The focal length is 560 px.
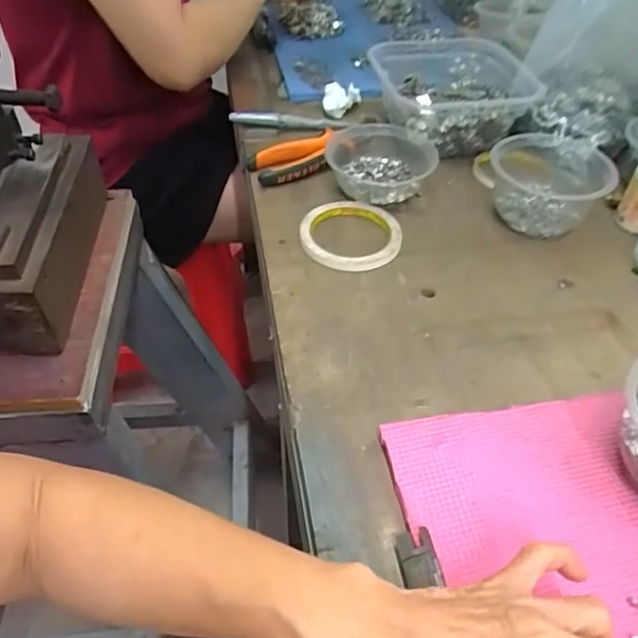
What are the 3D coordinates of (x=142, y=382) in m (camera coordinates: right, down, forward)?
(-0.400, 0.145, 1.264)

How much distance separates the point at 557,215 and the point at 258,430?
0.790 meters

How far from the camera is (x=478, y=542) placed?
335mm

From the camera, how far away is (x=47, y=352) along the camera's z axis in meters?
0.478

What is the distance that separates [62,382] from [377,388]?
0.861ft

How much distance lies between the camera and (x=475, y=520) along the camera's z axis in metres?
0.343

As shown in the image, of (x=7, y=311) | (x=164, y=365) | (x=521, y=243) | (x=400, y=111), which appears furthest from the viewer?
(x=164, y=365)

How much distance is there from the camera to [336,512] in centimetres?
35.2

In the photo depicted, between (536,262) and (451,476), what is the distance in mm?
260

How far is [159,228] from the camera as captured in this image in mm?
879

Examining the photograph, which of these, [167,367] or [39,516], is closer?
[39,516]

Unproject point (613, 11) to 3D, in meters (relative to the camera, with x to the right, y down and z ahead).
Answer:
(0.310, -0.324, 0.587)

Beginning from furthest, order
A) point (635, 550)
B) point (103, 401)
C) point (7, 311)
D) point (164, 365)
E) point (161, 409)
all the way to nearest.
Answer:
point (161, 409) > point (164, 365) > point (103, 401) > point (7, 311) > point (635, 550)

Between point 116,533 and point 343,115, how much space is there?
22.61 inches

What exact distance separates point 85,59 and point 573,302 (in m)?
0.709

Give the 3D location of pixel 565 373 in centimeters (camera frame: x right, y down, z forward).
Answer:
(19.5, 4.3, 44.1)

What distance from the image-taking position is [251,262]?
5.091ft

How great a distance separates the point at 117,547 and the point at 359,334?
0.810ft

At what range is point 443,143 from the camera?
621 millimetres

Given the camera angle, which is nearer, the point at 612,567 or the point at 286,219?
the point at 612,567

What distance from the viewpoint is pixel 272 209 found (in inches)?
22.30

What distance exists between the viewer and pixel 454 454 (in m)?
0.372

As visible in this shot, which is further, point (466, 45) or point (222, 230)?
point (222, 230)
